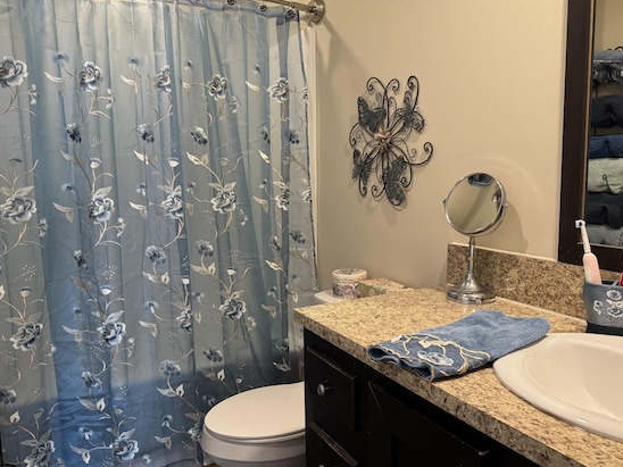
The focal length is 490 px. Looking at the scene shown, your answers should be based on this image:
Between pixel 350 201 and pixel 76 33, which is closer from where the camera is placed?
pixel 76 33

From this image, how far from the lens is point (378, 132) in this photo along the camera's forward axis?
1879 millimetres

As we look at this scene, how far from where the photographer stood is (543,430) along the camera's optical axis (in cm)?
72

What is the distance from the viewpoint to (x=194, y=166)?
192cm

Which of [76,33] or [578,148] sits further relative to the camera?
[76,33]

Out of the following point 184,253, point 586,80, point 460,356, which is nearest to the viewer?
point 460,356

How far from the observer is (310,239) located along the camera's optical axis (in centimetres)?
222

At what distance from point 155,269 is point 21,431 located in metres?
0.78

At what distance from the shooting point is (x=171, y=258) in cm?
192

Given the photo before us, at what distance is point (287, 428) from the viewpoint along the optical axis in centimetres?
165

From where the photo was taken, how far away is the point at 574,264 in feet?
4.04

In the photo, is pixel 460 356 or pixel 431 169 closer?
pixel 460 356

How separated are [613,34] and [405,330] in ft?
2.71

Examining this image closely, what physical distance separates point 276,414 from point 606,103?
4.52 ft

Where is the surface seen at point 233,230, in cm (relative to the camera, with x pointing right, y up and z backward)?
(-32, 1, -203)

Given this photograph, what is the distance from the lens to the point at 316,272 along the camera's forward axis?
2361 millimetres

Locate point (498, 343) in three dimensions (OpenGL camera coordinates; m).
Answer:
(0.38, -0.22, -1.00)

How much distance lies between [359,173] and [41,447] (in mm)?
1637

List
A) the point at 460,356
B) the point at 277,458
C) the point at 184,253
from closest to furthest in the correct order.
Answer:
1. the point at 460,356
2. the point at 277,458
3. the point at 184,253

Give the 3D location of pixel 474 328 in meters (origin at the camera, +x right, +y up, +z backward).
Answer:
(0.36, -0.21, -1.09)

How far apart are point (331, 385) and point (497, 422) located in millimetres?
510

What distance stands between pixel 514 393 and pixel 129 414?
1.62m

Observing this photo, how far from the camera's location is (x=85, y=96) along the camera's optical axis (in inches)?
68.8
